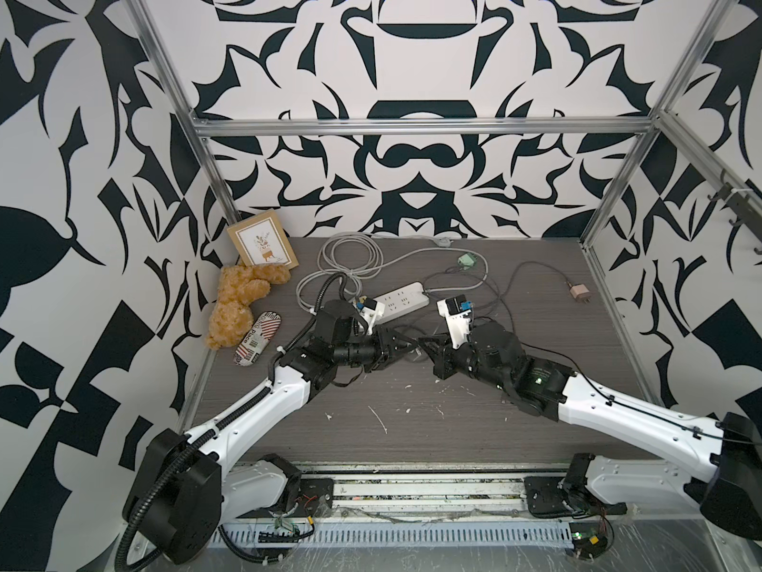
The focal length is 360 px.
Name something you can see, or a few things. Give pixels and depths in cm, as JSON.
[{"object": "framed plant picture", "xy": [262, 240], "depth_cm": 107.3}, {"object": "tan teddy bear", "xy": [240, 285], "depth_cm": 99.1}, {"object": "dark usb cable pink charger", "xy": [504, 286], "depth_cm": 111.4}]
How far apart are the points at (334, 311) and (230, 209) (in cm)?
70.3
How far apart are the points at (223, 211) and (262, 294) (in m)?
0.342
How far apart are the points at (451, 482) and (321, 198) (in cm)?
86.1
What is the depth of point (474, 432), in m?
0.847
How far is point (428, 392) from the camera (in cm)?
90.1
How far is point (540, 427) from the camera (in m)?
0.852
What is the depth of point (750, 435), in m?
0.430
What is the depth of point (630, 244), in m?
1.051
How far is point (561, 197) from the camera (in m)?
1.138
